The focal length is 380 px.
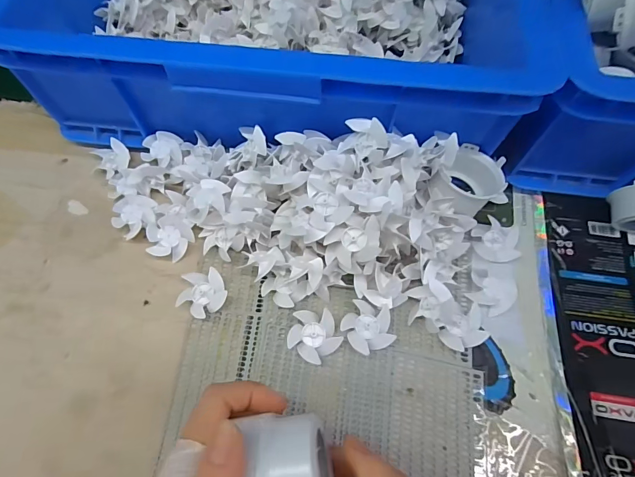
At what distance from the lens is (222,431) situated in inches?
6.38

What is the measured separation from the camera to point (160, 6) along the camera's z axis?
0.383 m

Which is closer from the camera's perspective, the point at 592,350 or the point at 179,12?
the point at 592,350

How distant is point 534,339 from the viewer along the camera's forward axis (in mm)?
309

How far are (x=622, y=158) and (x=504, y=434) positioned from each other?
236mm

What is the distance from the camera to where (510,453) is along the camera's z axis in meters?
0.273

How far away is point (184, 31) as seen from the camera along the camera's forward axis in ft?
1.291

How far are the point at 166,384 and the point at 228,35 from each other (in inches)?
12.70

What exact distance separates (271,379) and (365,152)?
0.606ft

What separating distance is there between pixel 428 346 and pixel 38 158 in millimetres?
398

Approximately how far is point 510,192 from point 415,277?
0.128 metres

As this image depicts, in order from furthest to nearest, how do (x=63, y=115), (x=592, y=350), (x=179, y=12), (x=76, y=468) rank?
(x=179, y=12) → (x=63, y=115) → (x=592, y=350) → (x=76, y=468)

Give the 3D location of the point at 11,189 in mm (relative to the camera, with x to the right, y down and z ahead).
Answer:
(-292, -47, 345)

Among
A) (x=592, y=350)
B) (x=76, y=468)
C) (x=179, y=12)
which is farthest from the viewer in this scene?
(x=179, y=12)

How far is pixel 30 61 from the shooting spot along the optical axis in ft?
0.919

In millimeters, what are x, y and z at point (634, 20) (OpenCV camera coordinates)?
(204, -141, 259)

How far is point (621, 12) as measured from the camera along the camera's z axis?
0.257 meters

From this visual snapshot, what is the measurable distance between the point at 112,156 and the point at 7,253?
12.3 cm

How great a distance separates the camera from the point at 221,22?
369mm

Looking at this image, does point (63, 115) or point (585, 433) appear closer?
point (585, 433)

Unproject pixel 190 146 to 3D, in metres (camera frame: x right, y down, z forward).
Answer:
(-0.118, -0.084, 0.343)

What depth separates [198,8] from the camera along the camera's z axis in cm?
39.6

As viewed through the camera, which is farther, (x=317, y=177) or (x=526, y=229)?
(x=526, y=229)
